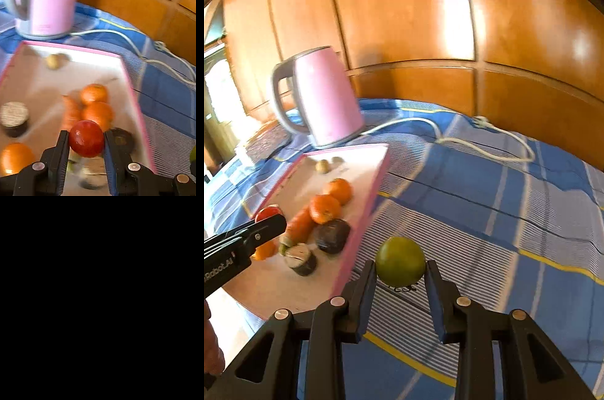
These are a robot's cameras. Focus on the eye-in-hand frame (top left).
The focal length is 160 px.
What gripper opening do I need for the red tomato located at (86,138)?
2.4 cm
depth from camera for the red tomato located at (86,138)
10.5 cm
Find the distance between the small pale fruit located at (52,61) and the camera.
25.8 cm
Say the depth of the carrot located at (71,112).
19.2 cm
